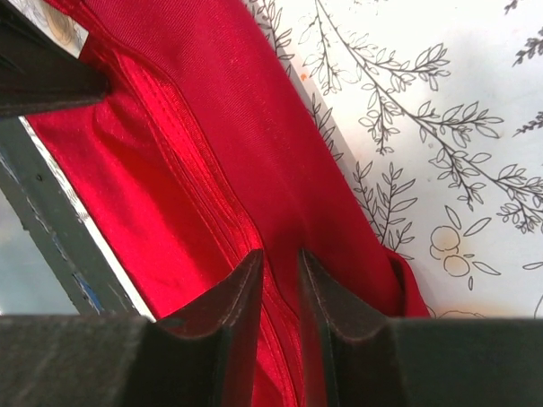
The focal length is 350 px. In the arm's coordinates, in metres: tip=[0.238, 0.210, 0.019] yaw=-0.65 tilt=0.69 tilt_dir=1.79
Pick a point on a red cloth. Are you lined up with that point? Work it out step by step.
Red cloth: at (202, 165)
Where the gripper would land if lowered vertically: (285, 252)
Gap right in the picture: about -0.044 m
Gap up in the picture: about 0.032 m
Picture right, in the arm's axes = (cos(yaw), sin(yaw)) = (cos(-0.65), sin(-0.65)) = (0.796, -0.605)
Picture up, in the arm's axes = (-sin(yaw), cos(yaw)) = (0.605, 0.796)
Move = gap right * picture right + gap up * picture up = -0.044 * (0.796, -0.605) + 0.032 * (0.605, 0.796) = (-0.016, 0.052) m
New position = tip + move = (0.238, 0.210) + (-0.016, 0.052) = (0.222, 0.262) m
Distance to move = sqrt((-0.016)^2 + 0.052^2) = 0.054 m
Lined up (within 0.02 m)? 0.054 >= 0.02, so no
